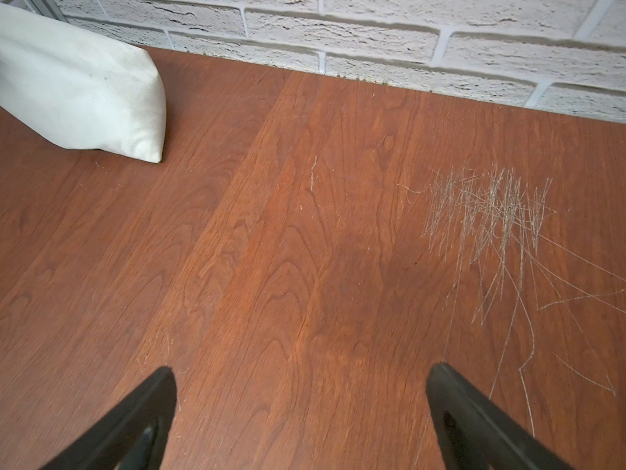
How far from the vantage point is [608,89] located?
34.4cm

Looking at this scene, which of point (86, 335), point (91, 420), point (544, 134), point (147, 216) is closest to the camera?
point (91, 420)

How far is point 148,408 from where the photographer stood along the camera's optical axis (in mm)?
78

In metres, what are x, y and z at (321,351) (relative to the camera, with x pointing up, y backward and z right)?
(-0.101, -0.247, 0.007)

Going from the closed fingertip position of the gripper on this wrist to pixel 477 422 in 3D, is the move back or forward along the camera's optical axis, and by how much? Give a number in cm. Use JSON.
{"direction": "back", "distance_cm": 2.3}

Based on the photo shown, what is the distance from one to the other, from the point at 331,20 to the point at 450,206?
307mm

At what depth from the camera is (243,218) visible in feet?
1.038

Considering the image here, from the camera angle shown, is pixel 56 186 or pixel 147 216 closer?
pixel 147 216

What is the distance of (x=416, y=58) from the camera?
0.389 m

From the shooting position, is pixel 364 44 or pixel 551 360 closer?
pixel 551 360

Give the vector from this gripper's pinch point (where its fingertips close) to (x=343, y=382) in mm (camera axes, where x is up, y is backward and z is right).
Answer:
(-71, -139, 29)

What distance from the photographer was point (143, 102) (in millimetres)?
328

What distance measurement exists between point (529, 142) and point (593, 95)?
106 mm

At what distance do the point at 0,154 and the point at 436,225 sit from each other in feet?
2.108

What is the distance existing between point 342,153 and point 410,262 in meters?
0.160

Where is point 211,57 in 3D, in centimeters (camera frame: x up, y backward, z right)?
(30.4, -47.3, -18.7)

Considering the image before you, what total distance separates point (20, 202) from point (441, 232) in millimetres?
546

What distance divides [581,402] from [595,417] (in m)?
0.010

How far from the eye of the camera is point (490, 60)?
0.361 m

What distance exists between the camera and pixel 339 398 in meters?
0.229

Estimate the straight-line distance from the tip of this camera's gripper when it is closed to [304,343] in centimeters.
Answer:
16.1

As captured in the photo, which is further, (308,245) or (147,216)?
(147,216)

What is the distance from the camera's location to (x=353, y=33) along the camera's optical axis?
39.2 cm

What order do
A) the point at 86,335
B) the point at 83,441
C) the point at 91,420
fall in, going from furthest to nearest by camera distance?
the point at 86,335, the point at 91,420, the point at 83,441

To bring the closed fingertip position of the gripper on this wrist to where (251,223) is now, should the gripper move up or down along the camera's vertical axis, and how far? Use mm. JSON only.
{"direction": "up", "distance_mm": 62}

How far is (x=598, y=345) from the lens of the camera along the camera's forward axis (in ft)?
0.786

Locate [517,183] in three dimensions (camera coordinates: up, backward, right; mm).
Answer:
(57, -319, 240)
